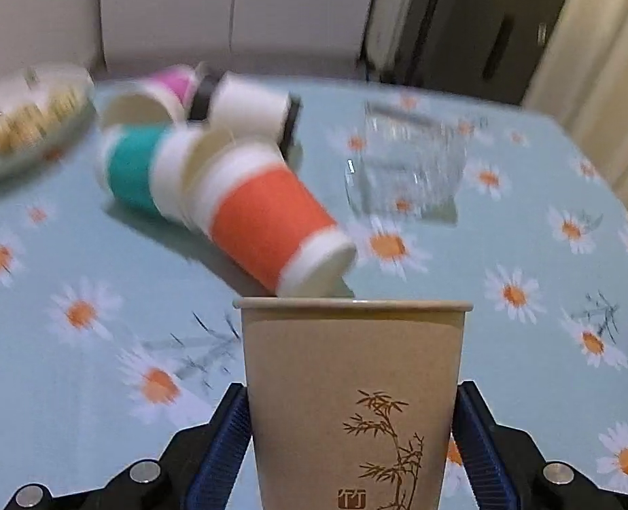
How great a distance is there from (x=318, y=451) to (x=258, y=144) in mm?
212

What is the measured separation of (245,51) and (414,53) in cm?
65.6

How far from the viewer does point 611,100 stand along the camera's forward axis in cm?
84.0

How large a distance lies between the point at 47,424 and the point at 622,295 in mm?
454

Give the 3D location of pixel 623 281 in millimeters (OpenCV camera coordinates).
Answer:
(293, 20, 321)

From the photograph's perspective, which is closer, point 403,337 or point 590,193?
point 403,337

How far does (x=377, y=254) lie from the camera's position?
30.3 centimetres

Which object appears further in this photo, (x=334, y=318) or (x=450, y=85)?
(x=450, y=85)

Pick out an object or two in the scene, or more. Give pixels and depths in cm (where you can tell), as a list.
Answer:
- glass tumbler (406, 166)
- tan paper cup (349, 439): 8.8 cm
- snack plate (7, 125)
- orange-banded cup (270, 220): 23.4 cm
- black-banded cup (245, 103): 32.0 cm
- pink cup (172, 81): 32.1 cm

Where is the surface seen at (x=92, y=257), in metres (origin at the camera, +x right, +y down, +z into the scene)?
(-0.158, -0.001, 0.270)

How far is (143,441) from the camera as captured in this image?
0.193 meters

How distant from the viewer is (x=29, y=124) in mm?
321

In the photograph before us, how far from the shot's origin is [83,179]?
12.80 inches

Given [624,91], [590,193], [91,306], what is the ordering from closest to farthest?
[91,306] → [590,193] → [624,91]

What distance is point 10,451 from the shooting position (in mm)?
172

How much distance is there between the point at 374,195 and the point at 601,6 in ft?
3.427

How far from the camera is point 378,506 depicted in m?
0.088

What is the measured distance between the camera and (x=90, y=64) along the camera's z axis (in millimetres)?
1288
